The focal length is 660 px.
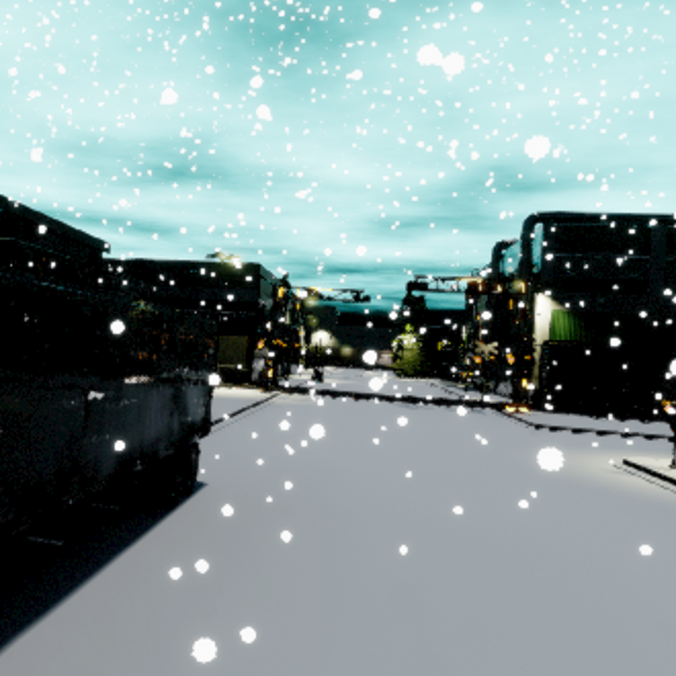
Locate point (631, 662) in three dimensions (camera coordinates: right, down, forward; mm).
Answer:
(3284, 3807, 8429)

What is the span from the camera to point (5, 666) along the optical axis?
6022 mm

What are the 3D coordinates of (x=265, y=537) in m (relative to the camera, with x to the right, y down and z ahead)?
(-1.39, 3.62, 11.70)

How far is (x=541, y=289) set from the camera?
5805 cm

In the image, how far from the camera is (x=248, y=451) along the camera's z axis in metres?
21.3

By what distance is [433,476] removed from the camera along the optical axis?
20.0 meters

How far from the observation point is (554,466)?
120 inches

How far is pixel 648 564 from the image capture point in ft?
42.5

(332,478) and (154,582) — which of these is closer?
(154,582)

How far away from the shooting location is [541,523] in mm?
15338

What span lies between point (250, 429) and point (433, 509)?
43.3 ft

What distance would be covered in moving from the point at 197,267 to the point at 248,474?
44.1 meters

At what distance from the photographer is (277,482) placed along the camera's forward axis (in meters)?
16.8

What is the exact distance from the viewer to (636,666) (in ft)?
27.3

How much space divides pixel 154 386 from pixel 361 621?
5236 mm

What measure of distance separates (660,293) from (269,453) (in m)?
45.8

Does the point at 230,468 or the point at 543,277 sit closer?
the point at 230,468

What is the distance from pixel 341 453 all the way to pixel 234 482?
279 inches

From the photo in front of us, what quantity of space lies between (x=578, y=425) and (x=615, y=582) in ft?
100

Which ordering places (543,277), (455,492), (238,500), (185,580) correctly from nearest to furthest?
1. (185,580)
2. (238,500)
3. (455,492)
4. (543,277)

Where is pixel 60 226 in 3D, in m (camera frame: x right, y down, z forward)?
(-18.20, -7.19, 40.08)

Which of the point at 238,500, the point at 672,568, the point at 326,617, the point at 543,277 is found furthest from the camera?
the point at 543,277

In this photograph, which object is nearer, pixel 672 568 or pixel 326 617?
pixel 326 617
